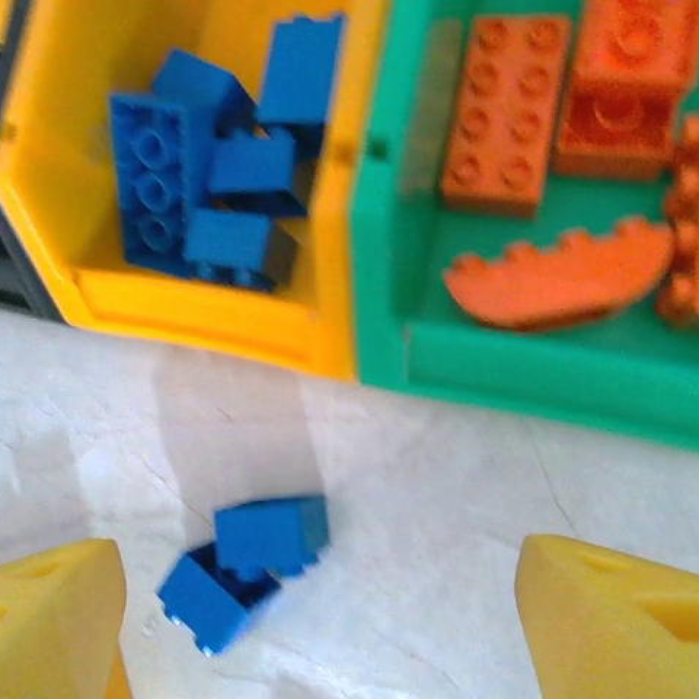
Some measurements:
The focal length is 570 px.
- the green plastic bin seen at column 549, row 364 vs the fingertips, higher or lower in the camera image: higher
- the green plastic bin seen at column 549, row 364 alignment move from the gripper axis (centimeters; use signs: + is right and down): (+6.3, -0.2)
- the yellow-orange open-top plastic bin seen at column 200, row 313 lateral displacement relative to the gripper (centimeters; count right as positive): -3.9
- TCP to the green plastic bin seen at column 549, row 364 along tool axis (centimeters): 6.8
